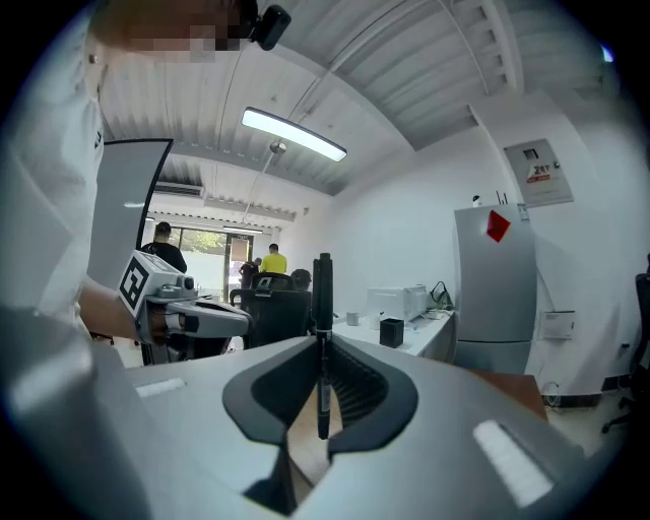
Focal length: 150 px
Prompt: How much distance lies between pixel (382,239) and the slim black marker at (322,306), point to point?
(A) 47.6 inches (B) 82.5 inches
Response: (B)

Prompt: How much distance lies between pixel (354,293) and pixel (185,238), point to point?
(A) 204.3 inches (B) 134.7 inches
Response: (A)

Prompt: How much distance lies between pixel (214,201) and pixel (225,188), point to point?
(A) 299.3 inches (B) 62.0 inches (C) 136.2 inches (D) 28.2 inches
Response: (D)

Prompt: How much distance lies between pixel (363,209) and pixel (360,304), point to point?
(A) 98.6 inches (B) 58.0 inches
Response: (B)

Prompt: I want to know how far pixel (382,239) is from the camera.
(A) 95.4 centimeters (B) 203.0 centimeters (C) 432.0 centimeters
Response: (B)

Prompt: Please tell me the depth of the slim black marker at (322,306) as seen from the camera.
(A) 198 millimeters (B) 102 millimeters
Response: (B)

